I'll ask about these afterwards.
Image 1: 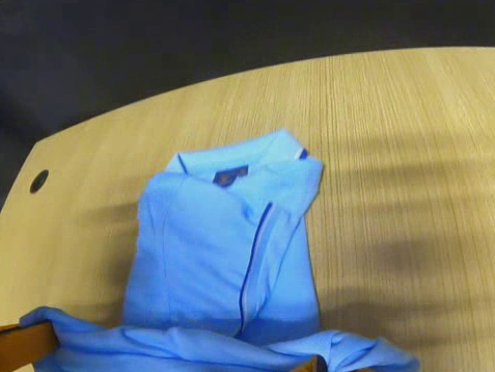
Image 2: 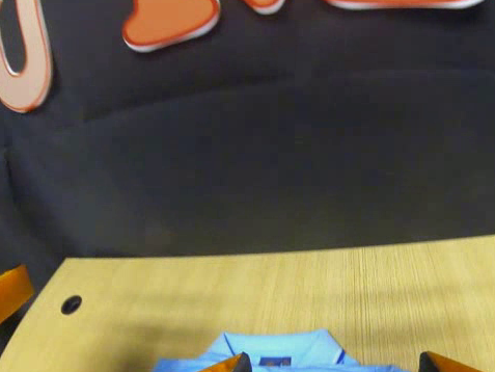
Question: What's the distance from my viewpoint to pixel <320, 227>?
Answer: 48.5 centimetres.

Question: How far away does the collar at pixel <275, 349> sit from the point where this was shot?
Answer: 36.2 centimetres.

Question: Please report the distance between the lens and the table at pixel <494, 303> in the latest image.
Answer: 30.9 centimetres.

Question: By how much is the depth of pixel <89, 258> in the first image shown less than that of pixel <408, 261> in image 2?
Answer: 6.5 centimetres.

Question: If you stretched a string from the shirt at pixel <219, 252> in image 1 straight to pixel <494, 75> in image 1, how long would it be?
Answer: 40.8 centimetres.

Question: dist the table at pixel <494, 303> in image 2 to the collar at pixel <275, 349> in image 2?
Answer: 29.2 centimetres.

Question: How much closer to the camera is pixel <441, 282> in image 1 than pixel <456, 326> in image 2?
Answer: 10.0 centimetres.

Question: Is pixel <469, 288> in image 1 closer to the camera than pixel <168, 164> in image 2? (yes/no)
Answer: Yes.

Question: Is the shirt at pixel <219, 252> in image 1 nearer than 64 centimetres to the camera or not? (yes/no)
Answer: Yes.

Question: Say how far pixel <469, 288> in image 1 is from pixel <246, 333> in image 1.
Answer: 17.6 centimetres.

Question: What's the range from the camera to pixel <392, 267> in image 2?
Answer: 43.7 centimetres.

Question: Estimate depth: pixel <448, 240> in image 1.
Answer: 22.4 centimetres.

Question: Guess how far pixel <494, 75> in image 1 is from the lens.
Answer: 32.0 centimetres.

